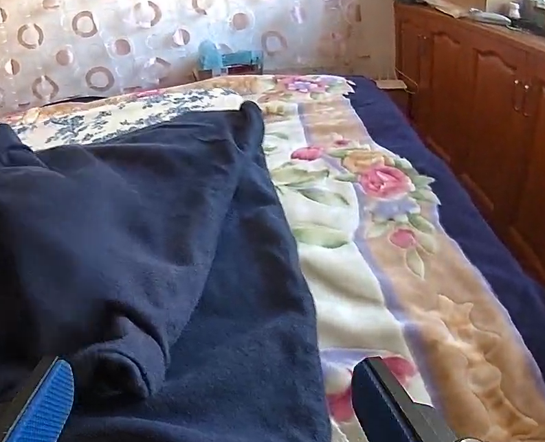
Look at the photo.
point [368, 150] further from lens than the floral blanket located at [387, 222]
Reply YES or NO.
YES
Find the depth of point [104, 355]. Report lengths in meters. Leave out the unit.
0.134
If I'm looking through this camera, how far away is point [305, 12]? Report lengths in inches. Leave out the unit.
74.3
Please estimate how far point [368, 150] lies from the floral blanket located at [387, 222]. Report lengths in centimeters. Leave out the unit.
28.2
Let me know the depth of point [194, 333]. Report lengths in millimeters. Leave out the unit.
174
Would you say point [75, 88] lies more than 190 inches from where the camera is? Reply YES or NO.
NO
